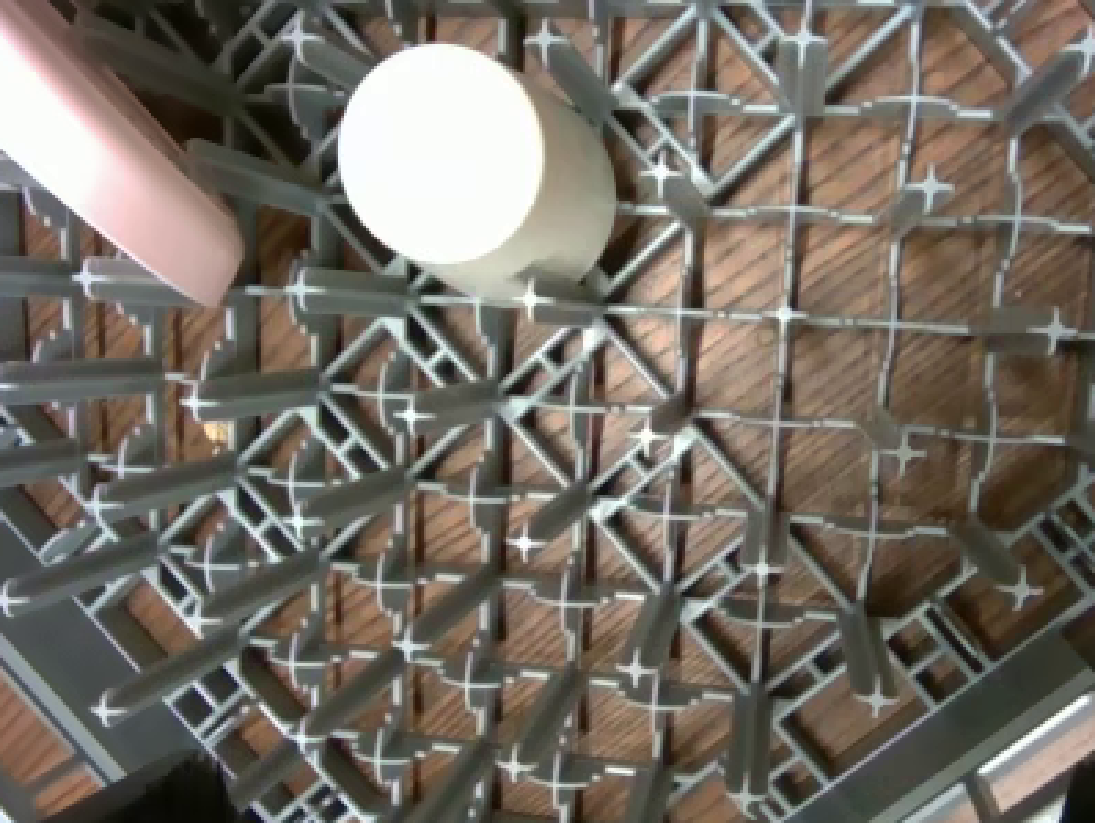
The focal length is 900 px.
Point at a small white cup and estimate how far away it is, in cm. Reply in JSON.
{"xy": [477, 177], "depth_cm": 23.9}
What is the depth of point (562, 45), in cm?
25.8
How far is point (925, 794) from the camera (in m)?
0.305
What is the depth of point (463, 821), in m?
0.374
